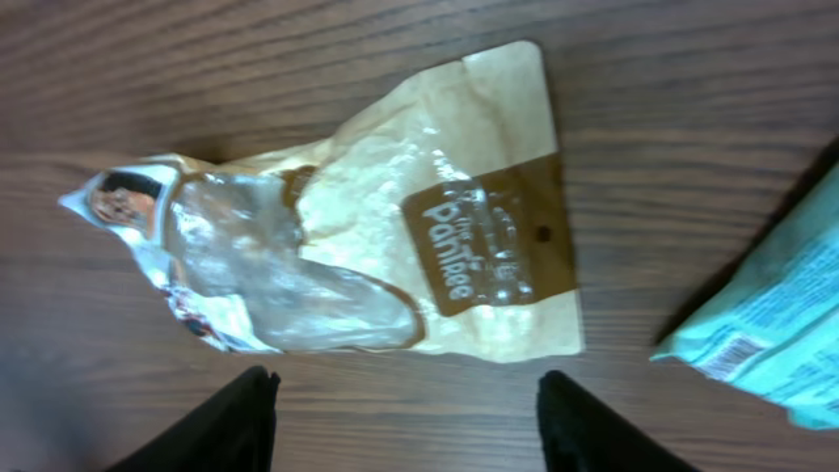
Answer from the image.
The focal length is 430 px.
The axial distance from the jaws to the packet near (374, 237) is 9cm.
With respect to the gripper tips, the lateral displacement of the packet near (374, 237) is 2cm to the left.
